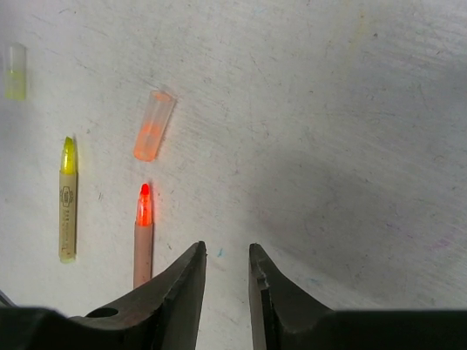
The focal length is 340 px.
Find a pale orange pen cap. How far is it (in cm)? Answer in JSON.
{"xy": [162, 102], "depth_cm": 17.8}
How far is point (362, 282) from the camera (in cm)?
15.6
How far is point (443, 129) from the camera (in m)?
0.123
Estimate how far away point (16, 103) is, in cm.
26.1
